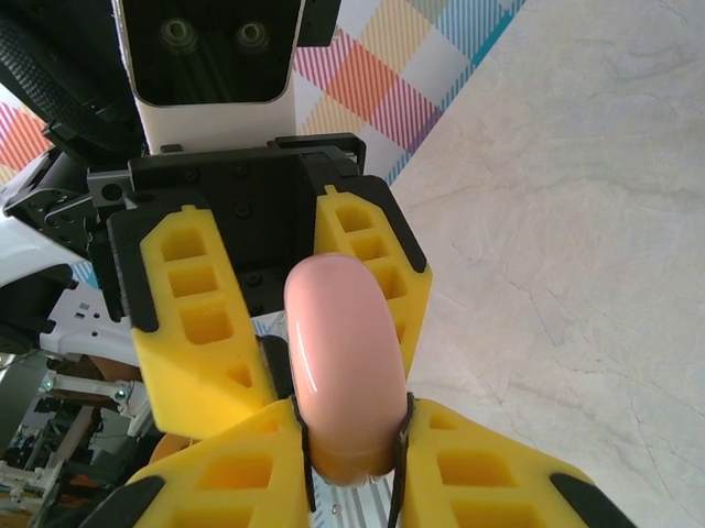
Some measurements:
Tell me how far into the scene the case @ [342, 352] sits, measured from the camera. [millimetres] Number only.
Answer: 75
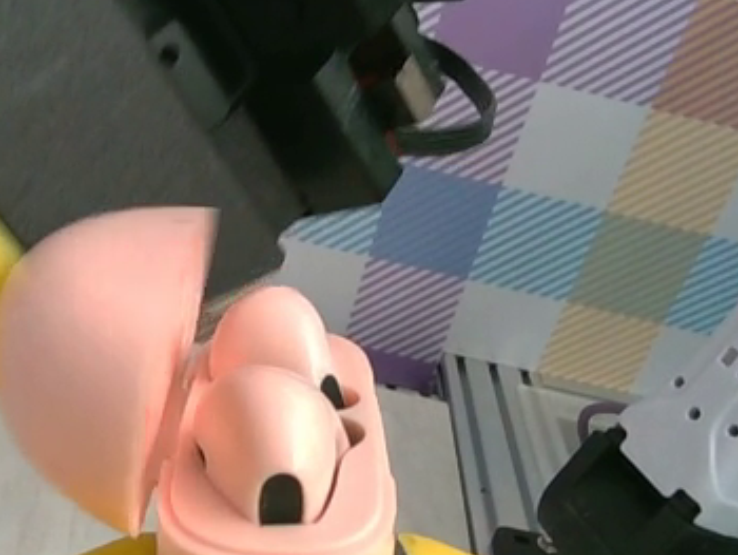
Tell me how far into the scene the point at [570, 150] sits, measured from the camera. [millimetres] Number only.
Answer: 677
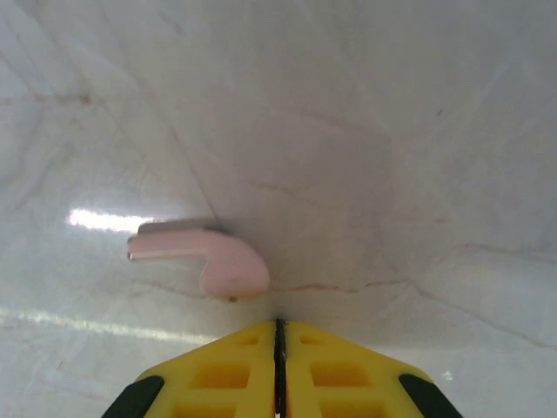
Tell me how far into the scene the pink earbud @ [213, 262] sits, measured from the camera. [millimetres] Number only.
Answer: 84
